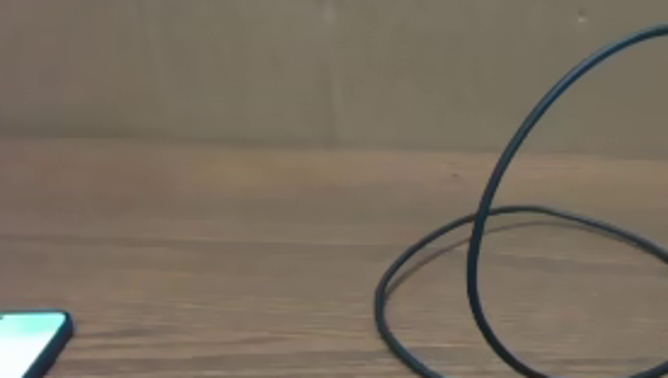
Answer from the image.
How far off is the spot at (x=83, y=52) from whoever took this picture? -> 68.7 cm
From where this photo was taken, how far away is the spot at (x=219, y=35)? -> 64.5 cm
Is the spot at (x=528, y=197) more than 100 cm from where the picture was taken? True or false? -> false
Which has the lower depth value, the spot at (x=523, y=364) or the spot at (x=197, y=202)? -> the spot at (x=523, y=364)
how far away is the spot at (x=76, y=304) from the camera in this shot -> 47.9 cm
camera to the spot at (x=289, y=301) distance pls -> 45.7 cm
